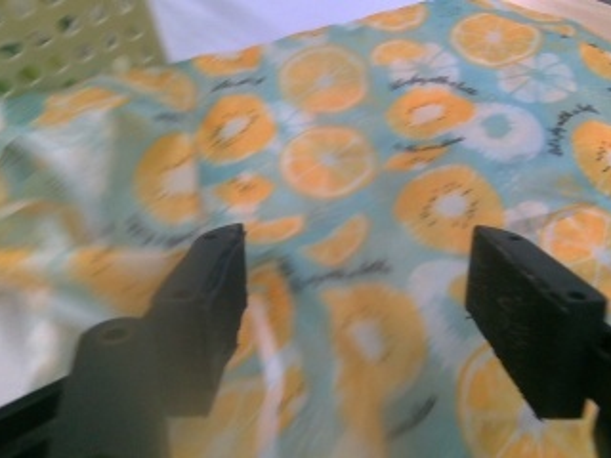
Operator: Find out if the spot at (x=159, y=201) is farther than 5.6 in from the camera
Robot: Yes
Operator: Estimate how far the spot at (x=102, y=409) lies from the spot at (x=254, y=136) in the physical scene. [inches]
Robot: 7.2 in
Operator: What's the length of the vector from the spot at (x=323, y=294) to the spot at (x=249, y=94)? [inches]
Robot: 5.3 in
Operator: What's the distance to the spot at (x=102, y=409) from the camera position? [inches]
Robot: 2.1 in
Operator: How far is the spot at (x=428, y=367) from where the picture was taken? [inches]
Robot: 5.7 in
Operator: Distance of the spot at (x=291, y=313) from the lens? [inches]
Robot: 6.3 in
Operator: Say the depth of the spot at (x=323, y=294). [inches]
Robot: 6.4 in
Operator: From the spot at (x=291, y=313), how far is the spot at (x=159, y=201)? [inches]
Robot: 3.2 in
